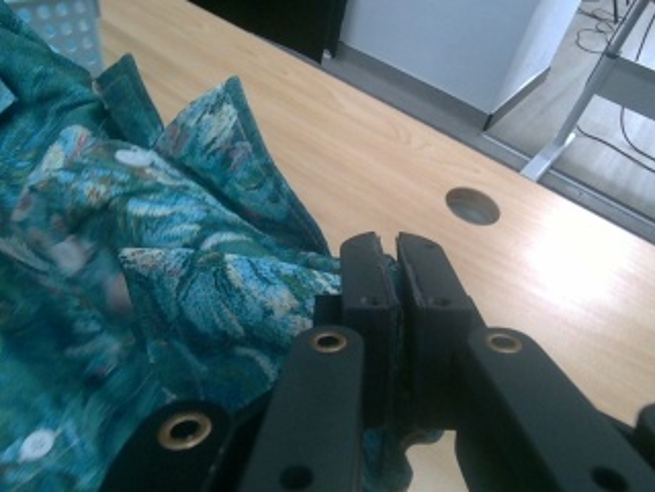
Ranking the spot at (592, 103) and the spot at (277, 146) by distance from the camera, which comes out farther?

Of the spot at (592, 103) and the spot at (277, 146), the camera is farther from the spot at (592, 103).

Report the depth value at the spot at (629, 302). I need it in metres.

The spot at (629, 302) is at a depth of 0.33 m.

What's the 3D distance the spot at (430, 113) to the spot at (598, 167)? I need it in metres.

Straight-line distance, the spot at (430, 113) to the spot at (598, 167): 0.70 m.

ok so the spot at (430, 113) and the spot at (471, 253), which one is further away from the camera in this shot

Of the two, the spot at (430, 113) and the spot at (471, 253), the farther is the spot at (430, 113).

